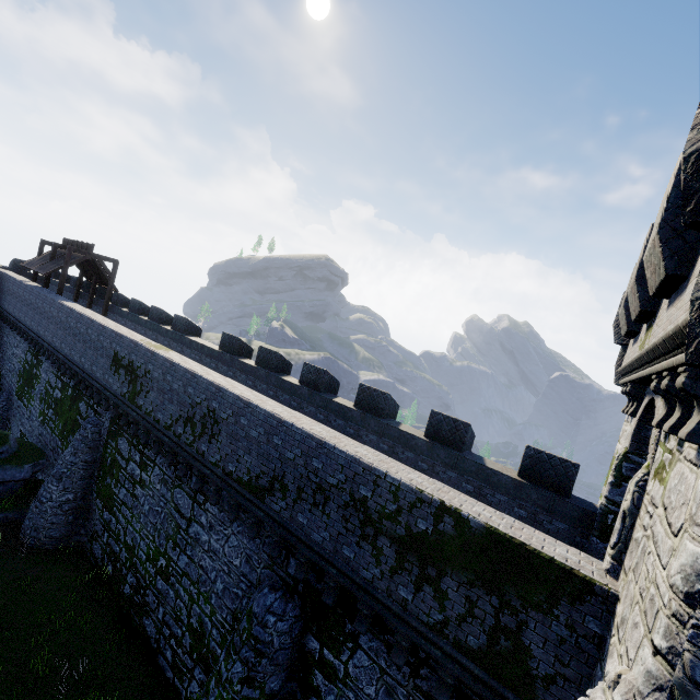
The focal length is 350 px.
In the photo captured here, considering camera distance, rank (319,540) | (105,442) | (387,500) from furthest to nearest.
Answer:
(105,442), (319,540), (387,500)

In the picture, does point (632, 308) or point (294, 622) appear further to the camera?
point (294, 622)

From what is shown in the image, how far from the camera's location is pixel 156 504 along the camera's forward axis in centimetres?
1354

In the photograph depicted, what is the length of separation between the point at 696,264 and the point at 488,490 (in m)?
7.81

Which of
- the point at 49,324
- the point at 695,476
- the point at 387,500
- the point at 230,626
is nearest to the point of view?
the point at 695,476

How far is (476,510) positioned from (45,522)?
1899cm

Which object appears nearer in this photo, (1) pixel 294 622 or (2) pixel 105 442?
(1) pixel 294 622

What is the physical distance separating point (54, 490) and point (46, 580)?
361cm

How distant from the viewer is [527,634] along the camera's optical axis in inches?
238

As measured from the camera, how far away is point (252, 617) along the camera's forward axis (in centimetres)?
922

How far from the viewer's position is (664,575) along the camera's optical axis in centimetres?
389

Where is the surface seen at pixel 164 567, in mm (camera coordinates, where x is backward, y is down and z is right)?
(-12836, 7962, -6799)

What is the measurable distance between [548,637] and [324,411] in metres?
9.46

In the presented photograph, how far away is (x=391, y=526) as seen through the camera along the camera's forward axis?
763 cm

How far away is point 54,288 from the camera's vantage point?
3319 centimetres

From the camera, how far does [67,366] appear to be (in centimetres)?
1908

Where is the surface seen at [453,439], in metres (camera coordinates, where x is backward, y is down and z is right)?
(-11.29, 2.88, 3.33)

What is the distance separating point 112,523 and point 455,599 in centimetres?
1533

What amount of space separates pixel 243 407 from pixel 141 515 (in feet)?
25.8

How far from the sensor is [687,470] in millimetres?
4195

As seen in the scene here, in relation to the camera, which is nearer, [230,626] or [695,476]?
[695,476]

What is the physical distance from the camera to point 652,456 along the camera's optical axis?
594cm

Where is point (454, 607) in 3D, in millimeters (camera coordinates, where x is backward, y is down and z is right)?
(-6738, 4959, 2011)
